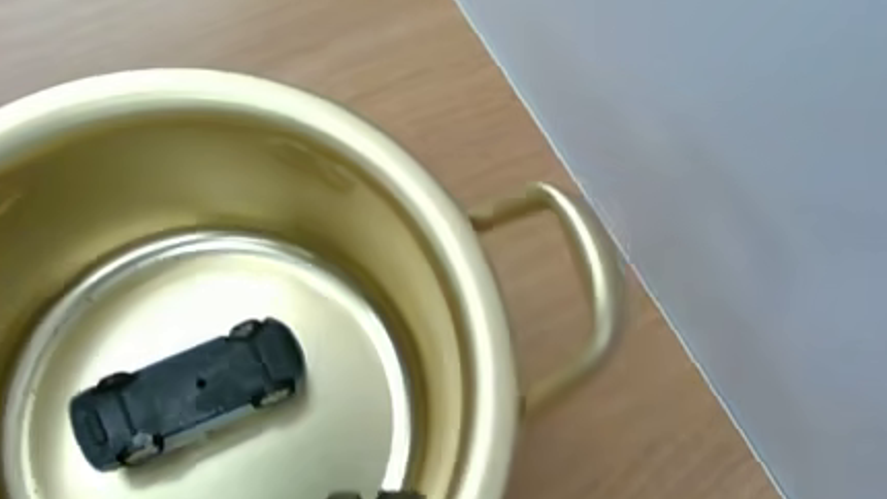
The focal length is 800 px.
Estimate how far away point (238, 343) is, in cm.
24.5
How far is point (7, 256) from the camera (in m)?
0.22
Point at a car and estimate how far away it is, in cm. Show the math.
Position in the image: (190, 388)
Opposite edges: (78, 439), (299, 349)
Apparent size = √((299 − 78)² + (439 − 349)²) = 239 px
Physical size ≈ 6.8 cm
Distance = focal length × physical size / apparent size = 800 × 6.8 / 239 = 22.8 cm
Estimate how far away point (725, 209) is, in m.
0.22
